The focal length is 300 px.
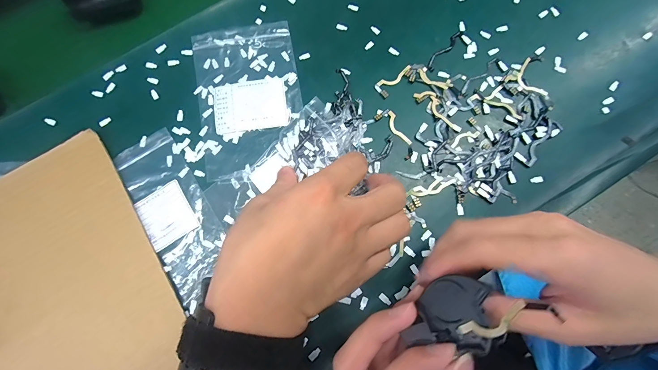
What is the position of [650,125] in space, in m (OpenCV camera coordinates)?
(0.301, -0.056, 0.285)

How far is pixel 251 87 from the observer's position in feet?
0.978

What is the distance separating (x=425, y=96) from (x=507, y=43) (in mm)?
104

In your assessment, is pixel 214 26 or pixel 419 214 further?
pixel 214 26

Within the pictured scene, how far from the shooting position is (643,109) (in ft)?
0.945

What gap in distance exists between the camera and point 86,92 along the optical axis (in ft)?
0.982

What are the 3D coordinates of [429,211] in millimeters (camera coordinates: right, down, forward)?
(90, 24, 273)

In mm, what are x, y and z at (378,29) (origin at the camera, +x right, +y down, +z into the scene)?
(51, -161, 315)

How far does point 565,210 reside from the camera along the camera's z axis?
0.274 meters

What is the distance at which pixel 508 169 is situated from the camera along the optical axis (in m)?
0.279

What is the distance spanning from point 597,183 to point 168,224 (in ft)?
1.284

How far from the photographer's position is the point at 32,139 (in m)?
0.293

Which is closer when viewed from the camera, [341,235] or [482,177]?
[341,235]

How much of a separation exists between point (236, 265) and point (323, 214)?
0.060 m

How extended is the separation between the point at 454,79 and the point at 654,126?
0.615ft

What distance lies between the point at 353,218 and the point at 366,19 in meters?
0.230

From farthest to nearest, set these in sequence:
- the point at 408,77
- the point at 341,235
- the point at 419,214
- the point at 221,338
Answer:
1. the point at 408,77
2. the point at 419,214
3. the point at 341,235
4. the point at 221,338

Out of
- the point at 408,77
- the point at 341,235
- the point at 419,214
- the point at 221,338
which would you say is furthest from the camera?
the point at 408,77

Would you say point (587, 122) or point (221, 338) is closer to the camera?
point (221, 338)

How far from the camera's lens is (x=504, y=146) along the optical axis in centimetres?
28.4

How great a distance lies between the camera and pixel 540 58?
0.304m

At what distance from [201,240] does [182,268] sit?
2.8cm

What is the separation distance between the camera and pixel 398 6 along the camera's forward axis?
32.5cm
